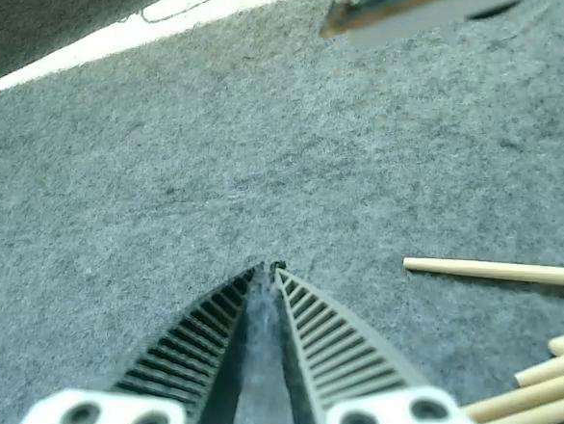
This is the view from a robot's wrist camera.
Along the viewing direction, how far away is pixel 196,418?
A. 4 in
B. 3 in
B
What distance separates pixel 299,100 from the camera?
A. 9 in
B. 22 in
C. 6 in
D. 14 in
A
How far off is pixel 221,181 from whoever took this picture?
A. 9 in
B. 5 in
A
